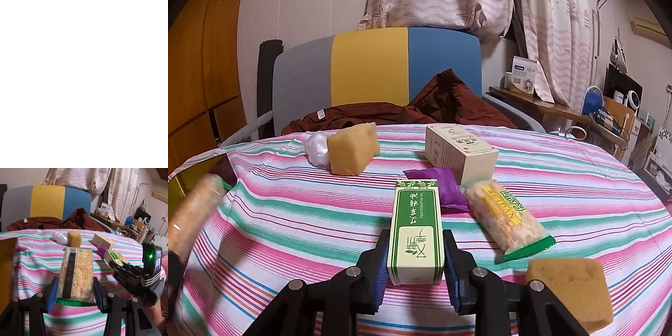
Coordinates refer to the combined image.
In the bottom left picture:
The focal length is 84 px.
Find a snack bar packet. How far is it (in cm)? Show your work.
Position in the image: (76, 273)
Edges: (60, 272), (93, 275)
Span in the image = √((93 − 60)² + (275 − 272)²) = 33 px
Actual span ≈ 4.8 cm
Depth = focal length × actual span / span in the image = 84 × 4.8 / 33 = 12.2 cm
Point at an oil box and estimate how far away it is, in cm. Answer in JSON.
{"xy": [114, 256], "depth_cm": 24.3}
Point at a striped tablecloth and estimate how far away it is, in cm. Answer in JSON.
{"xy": [34, 259], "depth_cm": 21.8}
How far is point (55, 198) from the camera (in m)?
0.745
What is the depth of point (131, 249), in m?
0.461
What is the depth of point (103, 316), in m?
0.136
